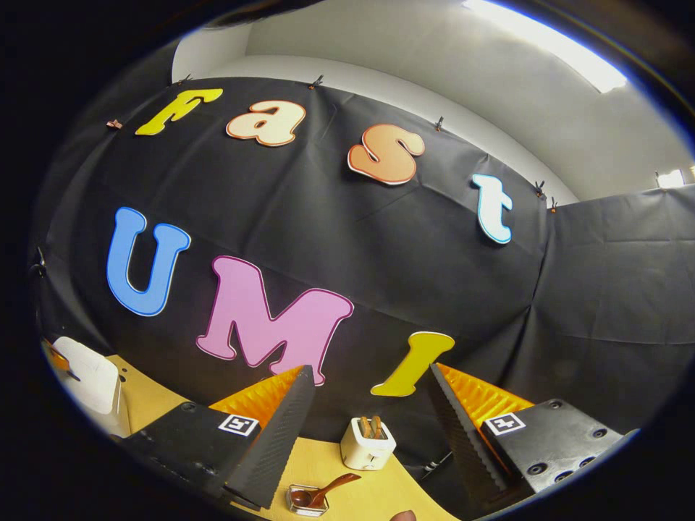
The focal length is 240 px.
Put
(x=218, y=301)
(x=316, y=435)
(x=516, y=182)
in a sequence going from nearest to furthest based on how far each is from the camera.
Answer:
1. (x=218, y=301)
2. (x=316, y=435)
3. (x=516, y=182)

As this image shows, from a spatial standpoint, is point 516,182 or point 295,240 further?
point 516,182

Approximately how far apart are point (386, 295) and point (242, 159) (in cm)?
59.8

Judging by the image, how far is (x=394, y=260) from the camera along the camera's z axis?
1.973 feet

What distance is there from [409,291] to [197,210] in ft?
2.07

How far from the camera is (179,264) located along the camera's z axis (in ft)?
1.62

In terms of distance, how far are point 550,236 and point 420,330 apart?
0.78 m

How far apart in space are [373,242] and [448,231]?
0.24 meters

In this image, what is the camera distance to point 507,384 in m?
0.54

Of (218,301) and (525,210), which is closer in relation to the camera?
(218,301)

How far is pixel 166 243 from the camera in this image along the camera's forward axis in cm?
48.4

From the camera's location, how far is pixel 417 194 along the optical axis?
2.115 feet

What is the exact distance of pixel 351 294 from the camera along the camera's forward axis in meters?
0.57

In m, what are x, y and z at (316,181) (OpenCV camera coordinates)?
(-0.087, -0.246, 0.600)

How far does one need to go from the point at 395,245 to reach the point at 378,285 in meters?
0.13

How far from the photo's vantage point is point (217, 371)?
20.62 inches

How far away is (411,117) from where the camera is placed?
79.0cm

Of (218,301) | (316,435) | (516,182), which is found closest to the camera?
(218,301)

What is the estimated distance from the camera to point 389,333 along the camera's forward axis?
1.949ft

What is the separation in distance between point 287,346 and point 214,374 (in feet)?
0.90

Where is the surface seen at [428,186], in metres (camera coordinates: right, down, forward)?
(0.247, -0.264, 0.656)

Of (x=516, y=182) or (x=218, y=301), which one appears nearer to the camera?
(x=218, y=301)

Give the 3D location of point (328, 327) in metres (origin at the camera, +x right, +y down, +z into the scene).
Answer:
(-0.050, 0.190, 0.560)
